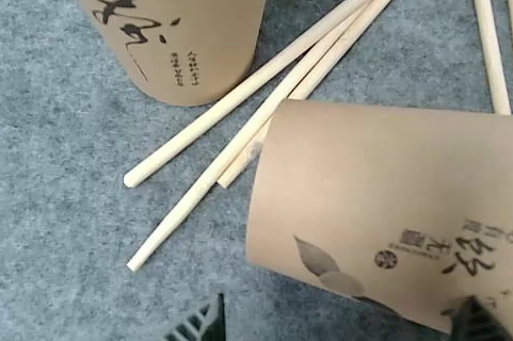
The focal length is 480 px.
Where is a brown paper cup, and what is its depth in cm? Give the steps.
Pixel: (411, 211)
Edge pixels: (429, 325), (438, 111)
Size in the image = √((438 - 429)² + (325 - 111)²) = 214 px
True size ≈ 5.3 cm
Depth = focal length · true size / size in the image = 480 · 5.3 / 214 = 11.9 cm
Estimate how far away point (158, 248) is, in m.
0.16
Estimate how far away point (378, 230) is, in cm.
11.4
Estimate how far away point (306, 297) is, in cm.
16.2
